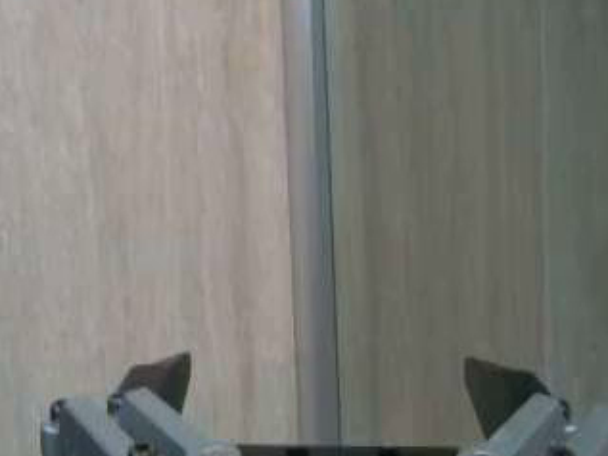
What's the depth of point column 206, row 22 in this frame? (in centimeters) 62.4 cm.
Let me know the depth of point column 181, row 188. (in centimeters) 61.1 cm.
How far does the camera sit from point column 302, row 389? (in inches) 29.1 in.
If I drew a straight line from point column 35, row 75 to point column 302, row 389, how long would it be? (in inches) 15.6 in.
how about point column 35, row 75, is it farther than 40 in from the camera Nope.
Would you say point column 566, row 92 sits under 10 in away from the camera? Nope.
